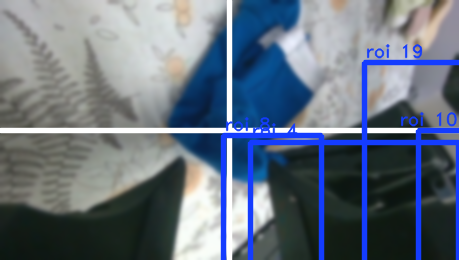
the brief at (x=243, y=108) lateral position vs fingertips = right 10 mm
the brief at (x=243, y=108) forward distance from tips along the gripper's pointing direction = 15 mm
